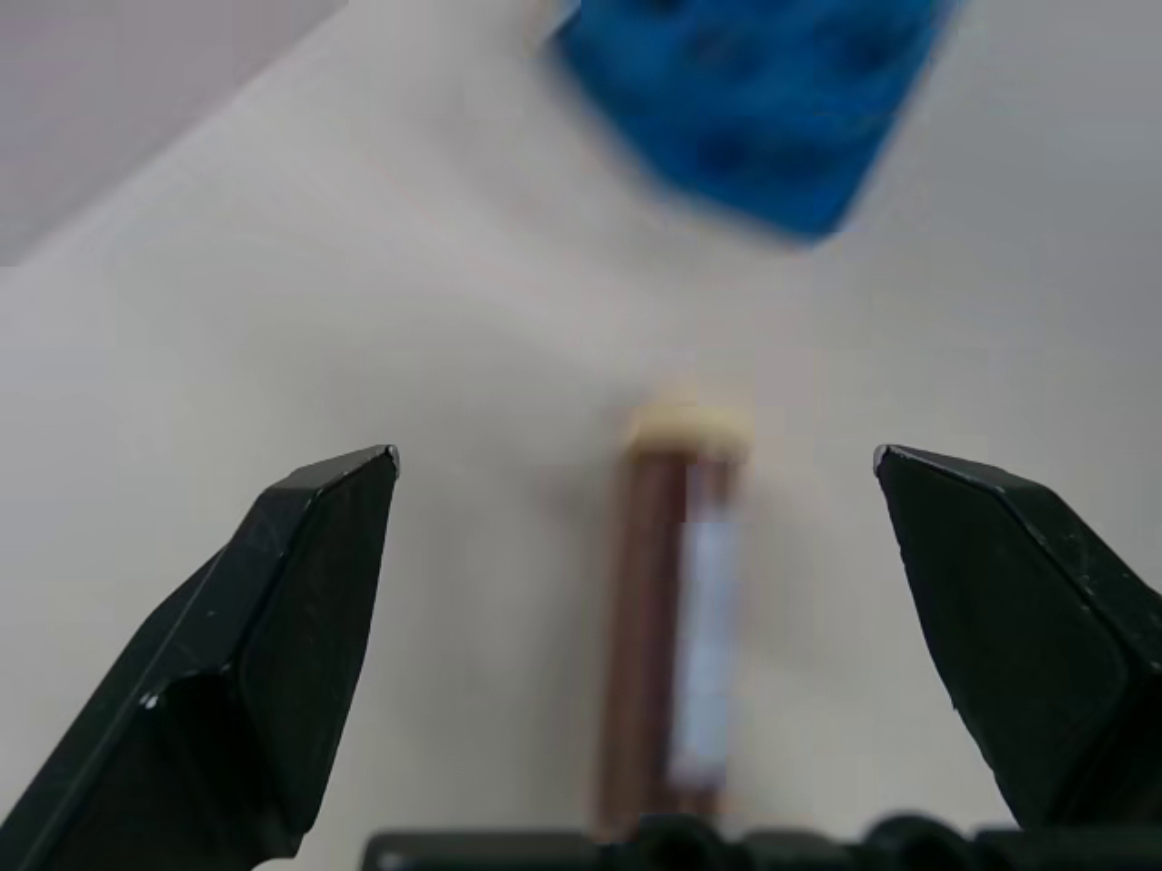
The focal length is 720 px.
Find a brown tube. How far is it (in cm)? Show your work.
Location: (676, 585)
Endpoints: (613, 617), (732, 626)
Size in pixels = √((732 - 613)² + (626 - 617)²) = 119 px
Real size ≈ 2.6 cm
Distance = focal length · real size / size in pixels = 720 · 2.6 / 119 = 15.7 cm
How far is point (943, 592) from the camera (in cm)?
8.7
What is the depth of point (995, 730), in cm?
7.7
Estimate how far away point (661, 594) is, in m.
0.15
